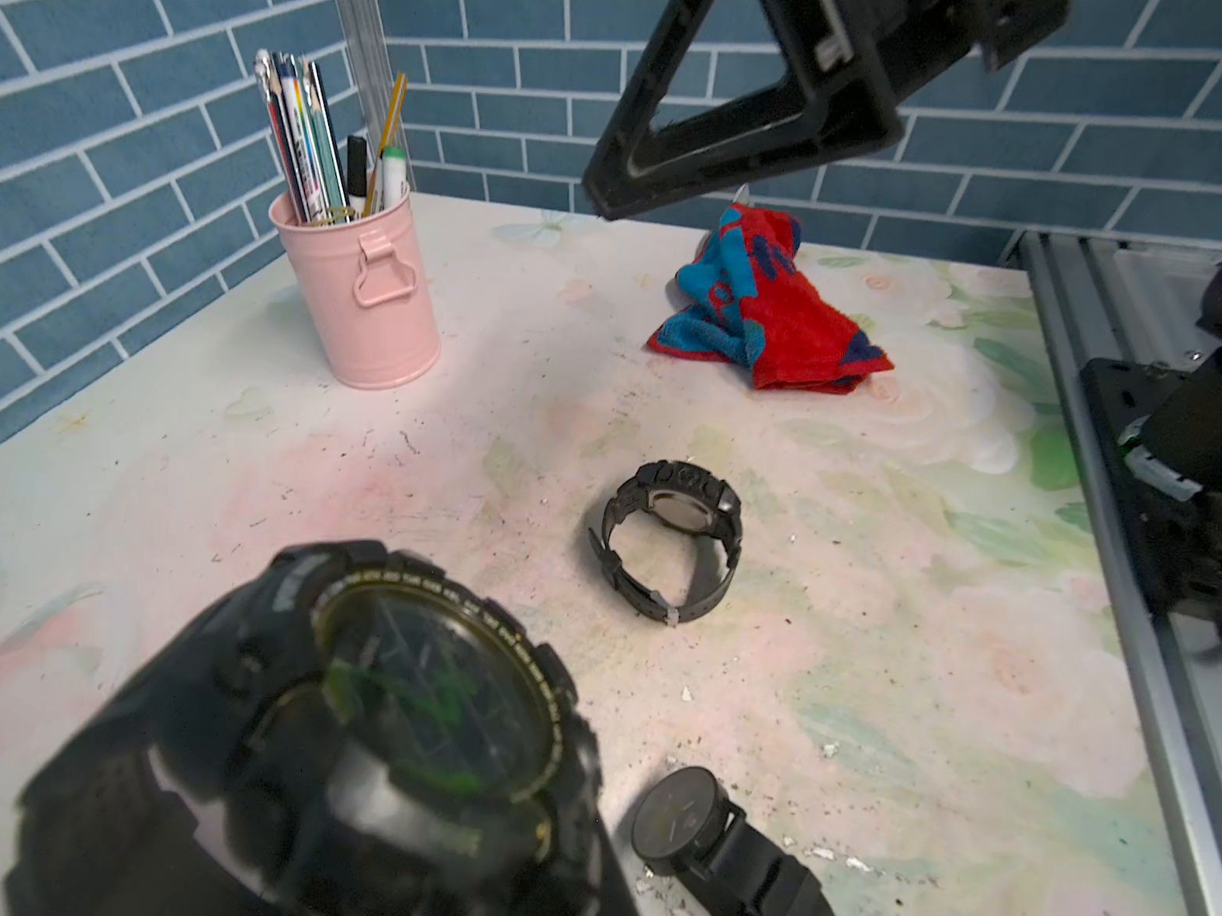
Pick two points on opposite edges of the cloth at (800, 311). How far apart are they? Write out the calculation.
Real size ≈ 15.9 cm
Endpoints: (681, 267), (866, 336)
Size in the image = √((866 - 681)² + (336 - 267)²) = 197 px
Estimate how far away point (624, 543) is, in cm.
30.0
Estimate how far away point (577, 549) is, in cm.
29.9
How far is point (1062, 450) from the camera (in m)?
0.33
